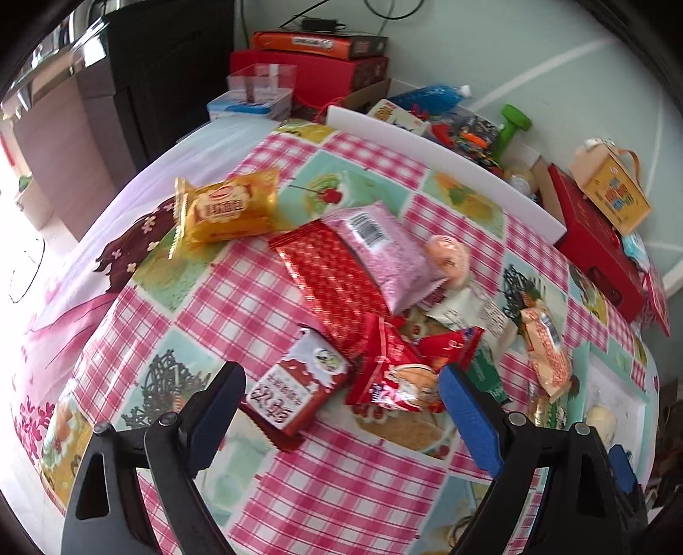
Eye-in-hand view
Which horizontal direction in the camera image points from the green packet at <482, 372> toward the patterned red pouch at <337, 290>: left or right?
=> Left.
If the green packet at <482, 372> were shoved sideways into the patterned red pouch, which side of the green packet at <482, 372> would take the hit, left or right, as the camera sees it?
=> Left.
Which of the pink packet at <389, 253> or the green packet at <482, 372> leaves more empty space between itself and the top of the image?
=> The green packet.
